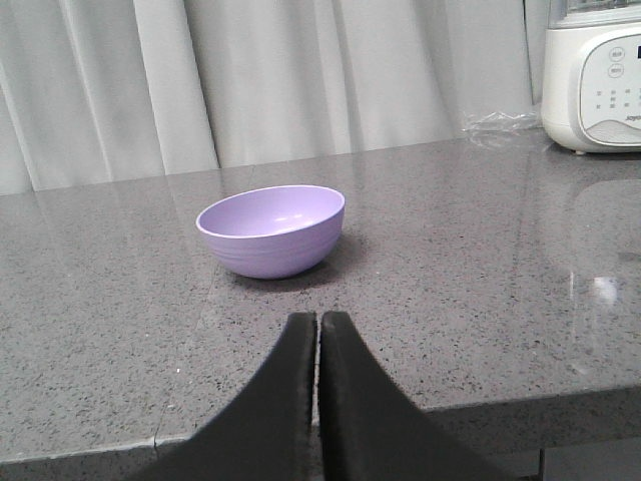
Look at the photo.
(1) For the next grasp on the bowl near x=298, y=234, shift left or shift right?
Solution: left
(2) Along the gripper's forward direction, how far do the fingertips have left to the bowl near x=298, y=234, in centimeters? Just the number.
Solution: 26.3
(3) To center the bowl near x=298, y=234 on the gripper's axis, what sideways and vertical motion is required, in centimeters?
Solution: 1.4 left; 7.7 down
